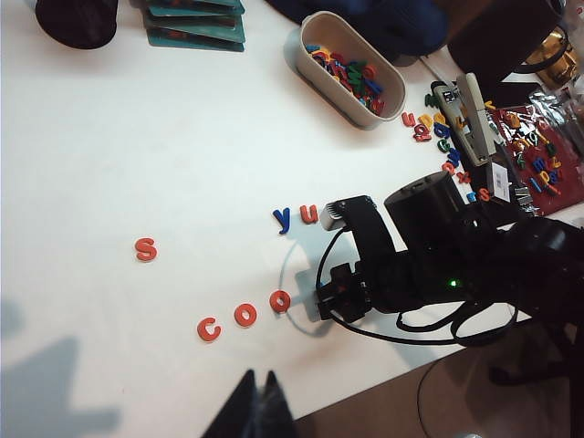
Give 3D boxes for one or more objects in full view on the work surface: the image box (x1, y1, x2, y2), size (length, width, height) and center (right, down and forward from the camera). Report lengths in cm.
- beige plastic container: [296, 11, 406, 129], [19.2, 11.5, 4.0], [8.6, -22.0, 63.0] cm

